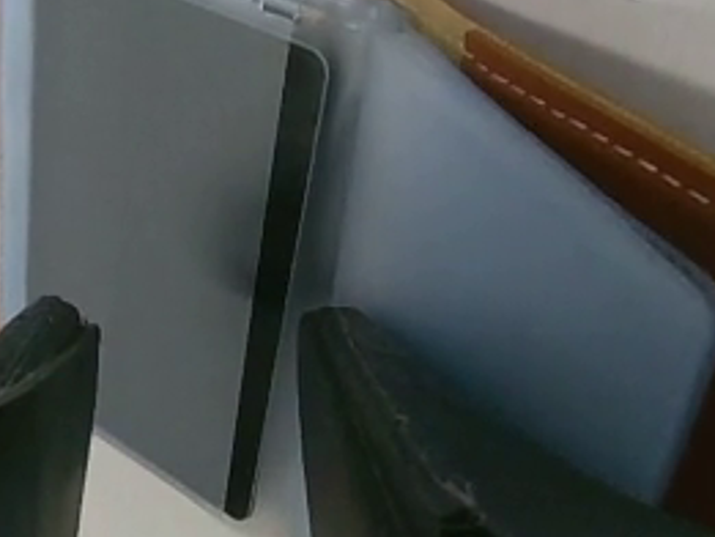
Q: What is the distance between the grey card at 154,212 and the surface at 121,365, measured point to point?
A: Approximately 3 centimeters
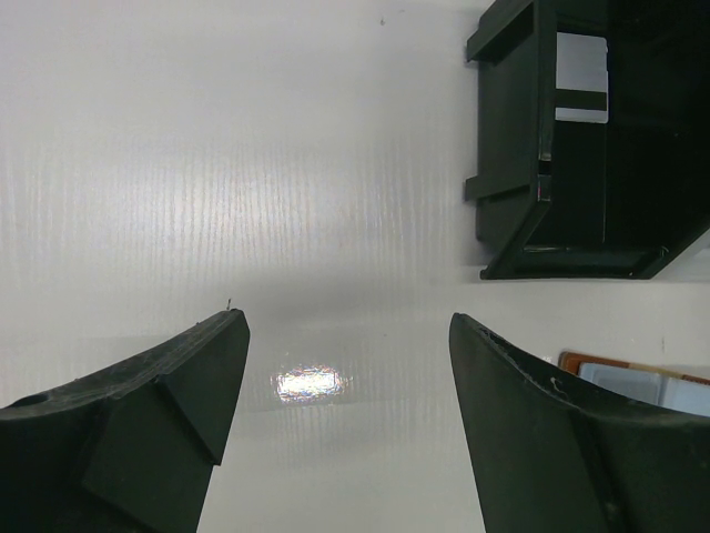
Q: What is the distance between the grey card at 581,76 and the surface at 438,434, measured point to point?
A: Approximately 26 centimeters
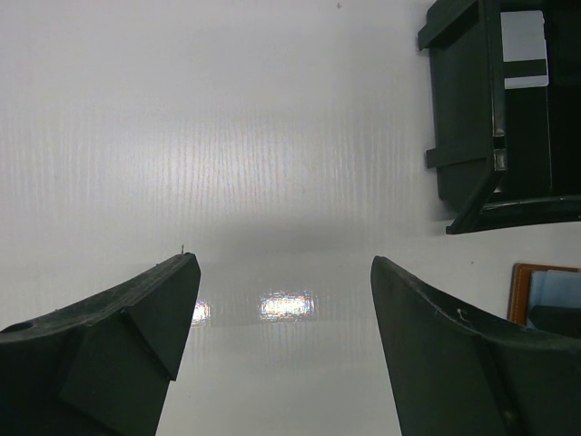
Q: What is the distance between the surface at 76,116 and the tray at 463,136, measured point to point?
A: Approximately 26 centimeters
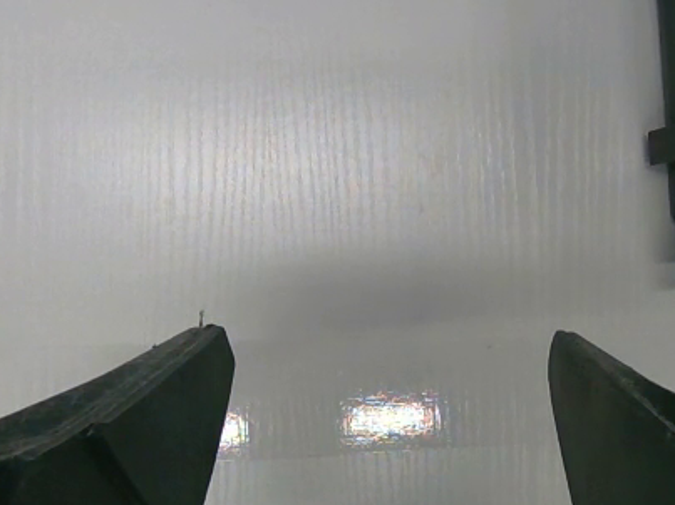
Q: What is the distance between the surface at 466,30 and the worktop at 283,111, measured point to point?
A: Approximately 8 centimeters
